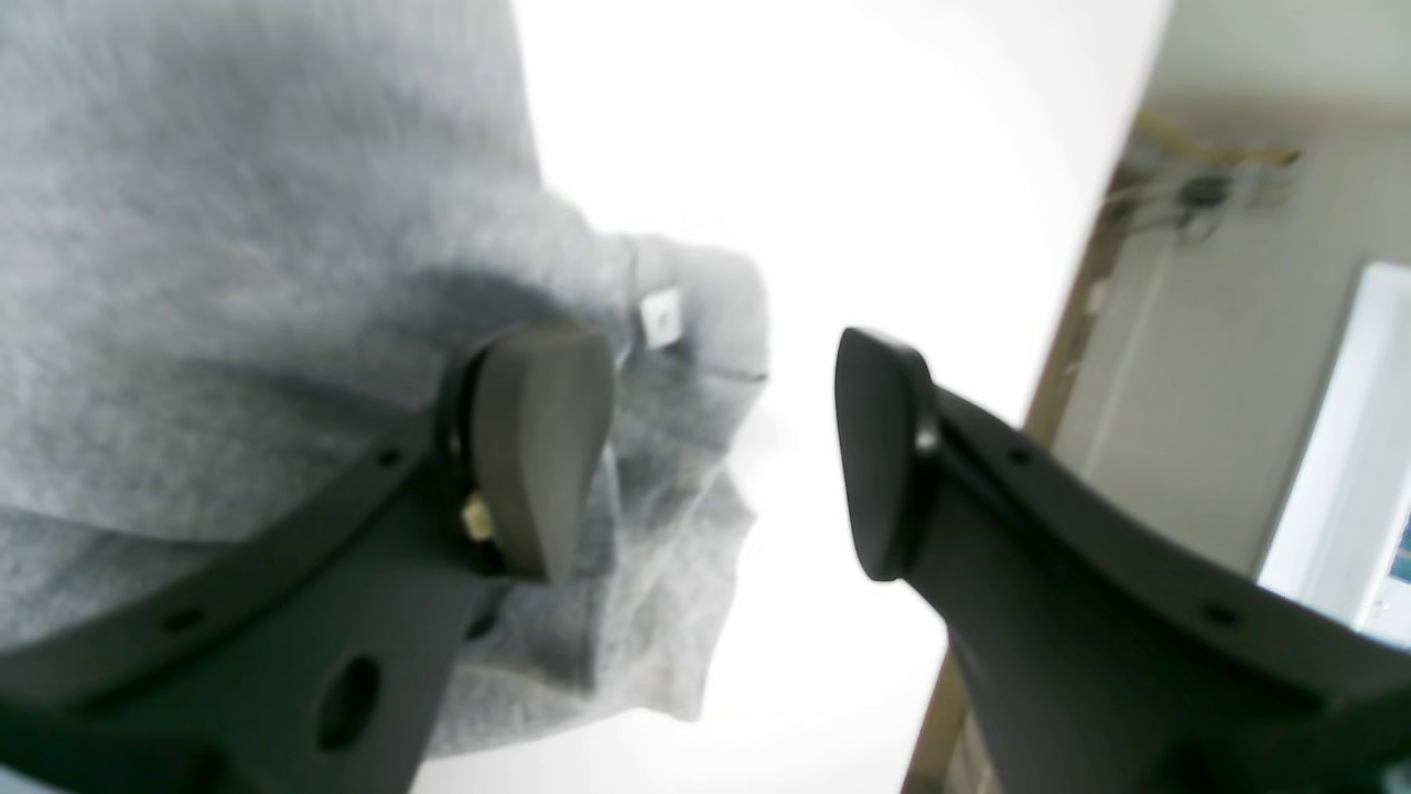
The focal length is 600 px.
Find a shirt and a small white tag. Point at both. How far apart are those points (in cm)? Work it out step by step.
Shirt: at (219, 220), depth: about 13.4 cm
Small white tag: at (661, 314), depth: about 18.0 cm
Offset in the image plane: about 9.6 cm
Depth offset = 18.0 - 13.4 = 4.6 cm
Total distance = sqrt(offset in the image plane^2 + depth offset^2) = sqrt(9.6^2 + 4.6^2) = 10.6 cm
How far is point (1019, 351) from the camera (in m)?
0.264
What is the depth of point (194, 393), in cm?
13.8
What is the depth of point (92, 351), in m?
0.128
